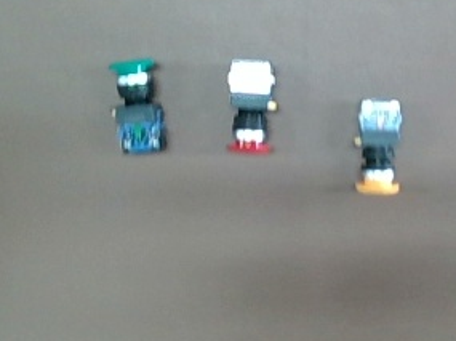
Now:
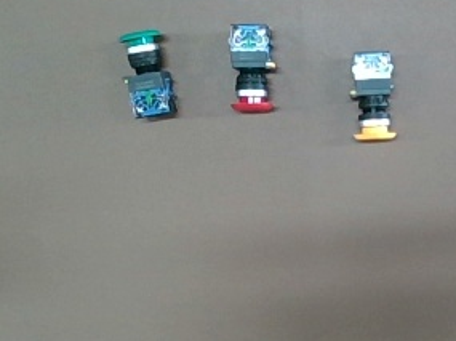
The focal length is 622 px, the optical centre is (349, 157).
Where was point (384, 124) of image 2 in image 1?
[388, 176]
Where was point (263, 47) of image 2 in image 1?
[266, 88]
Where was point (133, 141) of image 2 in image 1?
[117, 175]
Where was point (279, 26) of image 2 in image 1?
[282, 63]
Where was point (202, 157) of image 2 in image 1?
[191, 196]
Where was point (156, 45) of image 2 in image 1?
[148, 75]
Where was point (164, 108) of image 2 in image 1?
[153, 143]
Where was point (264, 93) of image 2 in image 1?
[263, 135]
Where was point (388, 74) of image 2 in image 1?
[396, 125]
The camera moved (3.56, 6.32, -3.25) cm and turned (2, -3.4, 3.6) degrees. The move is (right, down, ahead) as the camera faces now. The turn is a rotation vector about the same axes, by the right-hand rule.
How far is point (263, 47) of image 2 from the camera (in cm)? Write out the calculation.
Same point in image 1: (266, 88)
Lens distortion: small
Corrected for the turn = (266, 88) rotated by (-2, 3.4, -3.6) degrees = (300, 114)
Parallax in y = 114 - 47 = 67 px
Pixels from centre = 114 - 157 = -43 px
Depth = (focal length * move down - pixels from centre * move ahead) / parallax = (622 * 6.32 - (-43) * (-3.25)) / 67 = (3931.04 - 139.75) / 67 = 3791.29 / 67 = 56.6 cm
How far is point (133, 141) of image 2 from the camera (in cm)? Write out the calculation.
Same point in image 1: (117, 175)
Lens distortion: small
Corrected for the turn = (117, 175) rotated by (-2, 3.4, -3.6) degrees = (160, 209)
Parallax in y = 209 - 141 = 68 px
Pixels from centre = 209 - 157 = 52 px
Depth = (focal length * move down - pixels from centre * move ahead) / parallax = (622 * 6.32 - 52 * (-3.25)) / 68 = (3931.04 - (-169)) / 68 = 4100.04 / 68 = 60.3 cm
